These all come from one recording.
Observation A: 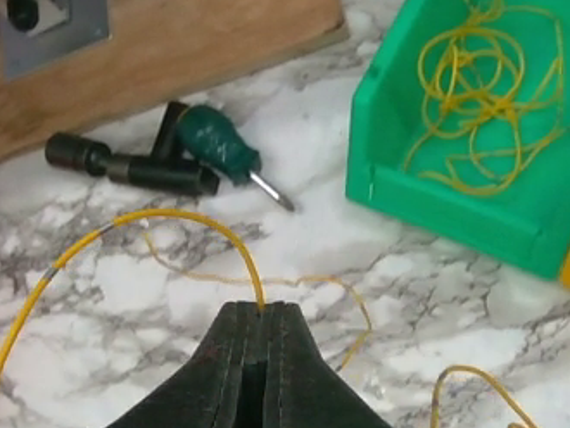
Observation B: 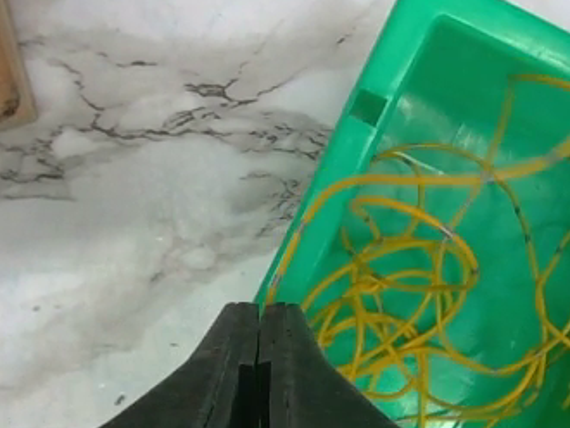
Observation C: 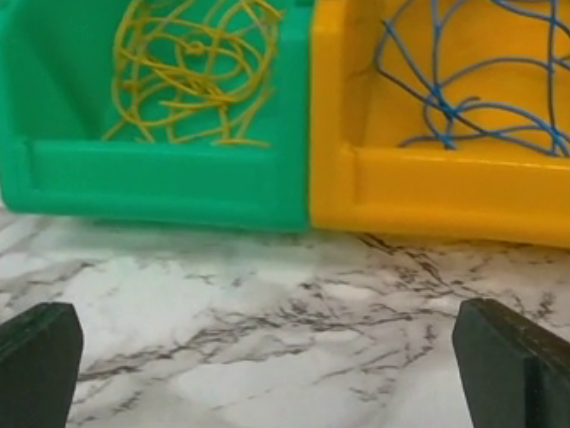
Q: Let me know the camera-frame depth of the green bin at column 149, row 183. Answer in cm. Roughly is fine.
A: approximately 25 centimetres
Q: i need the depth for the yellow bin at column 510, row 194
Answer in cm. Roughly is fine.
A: approximately 22 centimetres
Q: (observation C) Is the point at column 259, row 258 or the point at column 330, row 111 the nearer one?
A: the point at column 330, row 111
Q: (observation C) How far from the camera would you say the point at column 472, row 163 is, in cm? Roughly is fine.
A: approximately 22 centimetres
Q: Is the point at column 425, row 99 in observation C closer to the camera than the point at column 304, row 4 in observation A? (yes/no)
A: yes
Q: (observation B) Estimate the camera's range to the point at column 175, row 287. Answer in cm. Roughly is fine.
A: approximately 24 centimetres
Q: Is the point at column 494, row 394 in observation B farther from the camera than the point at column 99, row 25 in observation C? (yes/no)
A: no
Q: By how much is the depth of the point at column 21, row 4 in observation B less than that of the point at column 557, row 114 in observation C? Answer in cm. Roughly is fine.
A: 4 centimetres
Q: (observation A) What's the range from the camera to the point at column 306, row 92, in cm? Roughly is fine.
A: approximately 45 centimetres
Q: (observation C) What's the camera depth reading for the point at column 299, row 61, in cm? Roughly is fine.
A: approximately 22 centimetres
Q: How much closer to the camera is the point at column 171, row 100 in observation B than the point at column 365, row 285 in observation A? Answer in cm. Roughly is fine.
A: 16 centimetres
